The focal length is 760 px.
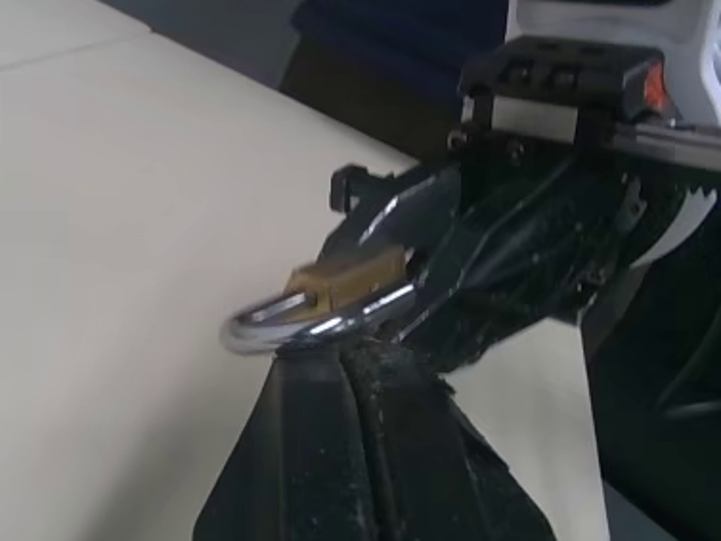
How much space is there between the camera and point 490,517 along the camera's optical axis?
66mm

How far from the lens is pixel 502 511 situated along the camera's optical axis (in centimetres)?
6.7

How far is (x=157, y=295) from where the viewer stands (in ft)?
0.974

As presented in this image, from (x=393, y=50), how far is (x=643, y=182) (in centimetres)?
47.8

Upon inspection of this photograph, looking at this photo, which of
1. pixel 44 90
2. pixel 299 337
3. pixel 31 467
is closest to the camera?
pixel 299 337

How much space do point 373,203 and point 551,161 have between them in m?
0.043

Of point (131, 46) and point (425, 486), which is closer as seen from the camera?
point (425, 486)

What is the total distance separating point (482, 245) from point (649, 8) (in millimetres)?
71

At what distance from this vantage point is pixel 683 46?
6.53 inches

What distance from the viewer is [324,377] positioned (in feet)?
0.262

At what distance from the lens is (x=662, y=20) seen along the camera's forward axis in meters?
0.162

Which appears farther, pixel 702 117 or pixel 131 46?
pixel 131 46

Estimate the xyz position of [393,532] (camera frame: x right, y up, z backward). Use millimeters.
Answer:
(3, -22, -62)

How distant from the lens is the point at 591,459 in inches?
13.92

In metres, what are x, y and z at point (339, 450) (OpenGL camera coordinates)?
(-0.002, -0.017, -0.069)

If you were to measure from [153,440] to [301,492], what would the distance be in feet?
0.602

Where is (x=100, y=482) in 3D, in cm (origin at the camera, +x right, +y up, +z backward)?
(-7.5, -6.2, -21.0)

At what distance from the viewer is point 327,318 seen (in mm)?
104

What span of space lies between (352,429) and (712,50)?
13.9 centimetres

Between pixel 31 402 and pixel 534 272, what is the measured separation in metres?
0.161

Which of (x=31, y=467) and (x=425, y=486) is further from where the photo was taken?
(x=31, y=467)

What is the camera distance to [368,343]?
8.7cm

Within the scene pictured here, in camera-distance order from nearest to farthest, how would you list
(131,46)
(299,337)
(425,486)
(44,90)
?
1. (425,486)
2. (299,337)
3. (44,90)
4. (131,46)
